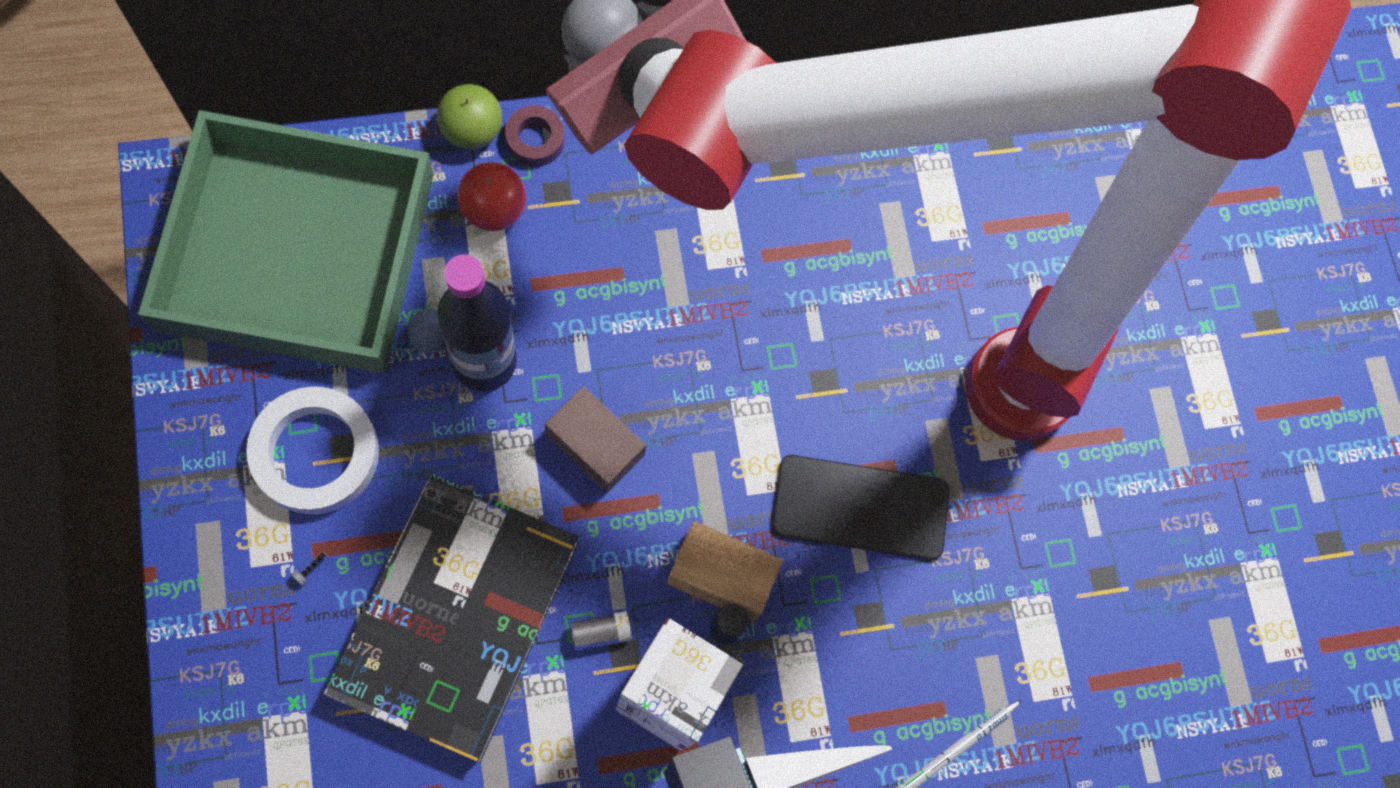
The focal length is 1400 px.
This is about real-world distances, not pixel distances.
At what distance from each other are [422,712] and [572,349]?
1.177ft

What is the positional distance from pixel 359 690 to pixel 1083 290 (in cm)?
68.1

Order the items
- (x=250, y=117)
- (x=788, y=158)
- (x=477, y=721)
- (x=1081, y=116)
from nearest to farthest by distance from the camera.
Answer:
1. (x=1081, y=116)
2. (x=788, y=158)
3. (x=477, y=721)
4. (x=250, y=117)

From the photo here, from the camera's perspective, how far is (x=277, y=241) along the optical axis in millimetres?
1328

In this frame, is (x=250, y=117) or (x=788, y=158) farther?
(x=250, y=117)

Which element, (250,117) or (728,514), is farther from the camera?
(250,117)

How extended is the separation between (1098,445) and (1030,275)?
0.180 meters

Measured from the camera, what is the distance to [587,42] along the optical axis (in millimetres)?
1114

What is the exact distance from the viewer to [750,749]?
1236mm

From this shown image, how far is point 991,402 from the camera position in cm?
130.6

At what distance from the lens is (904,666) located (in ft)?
4.157

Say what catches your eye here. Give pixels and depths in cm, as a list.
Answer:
- battery [601,631]: 122.9 cm

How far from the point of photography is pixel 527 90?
1772mm

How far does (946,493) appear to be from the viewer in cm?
130.6

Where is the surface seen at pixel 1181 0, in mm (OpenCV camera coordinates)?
(626, -511, 1824)

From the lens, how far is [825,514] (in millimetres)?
1292

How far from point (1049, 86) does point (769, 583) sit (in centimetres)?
55.7

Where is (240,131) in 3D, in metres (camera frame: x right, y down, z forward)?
(-0.433, -0.247, 1.322)
